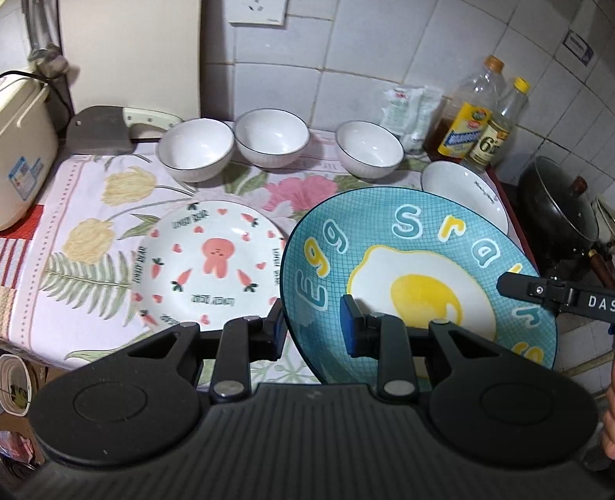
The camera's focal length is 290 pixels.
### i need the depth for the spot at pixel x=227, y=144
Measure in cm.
The depth is 40.9 cm.

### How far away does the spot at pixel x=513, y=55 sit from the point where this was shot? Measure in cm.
35.2 cm, roughly.

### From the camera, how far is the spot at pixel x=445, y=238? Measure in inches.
Estimated at 8.8 in.

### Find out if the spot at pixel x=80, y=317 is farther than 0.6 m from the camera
no

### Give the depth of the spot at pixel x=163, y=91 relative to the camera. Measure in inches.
It's 14.7 in away.

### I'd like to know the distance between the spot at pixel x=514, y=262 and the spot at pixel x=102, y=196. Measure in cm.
I get 53.7 cm.

